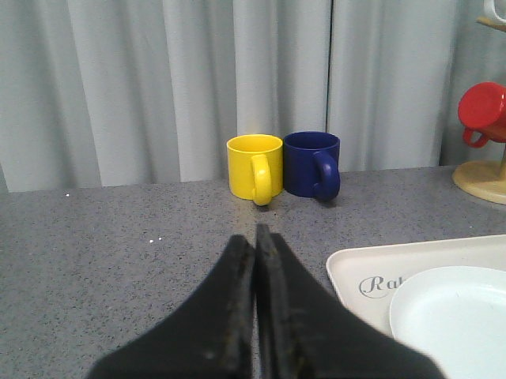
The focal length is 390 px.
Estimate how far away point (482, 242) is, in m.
0.46
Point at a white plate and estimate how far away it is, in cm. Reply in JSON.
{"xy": [448, 309], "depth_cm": 37.4}
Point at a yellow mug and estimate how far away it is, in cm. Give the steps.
Pixel: (255, 154)
Endpoints: (228, 169), (281, 169)
Apparent size = 281 - 228 = 53 px
Actual size ~ 8.3 cm
Distance = focal length * actual size / apparent size = 390 * 8.3 / 53 = 61.1 cm
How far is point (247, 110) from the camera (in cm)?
63.6
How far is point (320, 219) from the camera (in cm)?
54.0
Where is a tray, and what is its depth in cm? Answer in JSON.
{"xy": [366, 275], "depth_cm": 42.4}
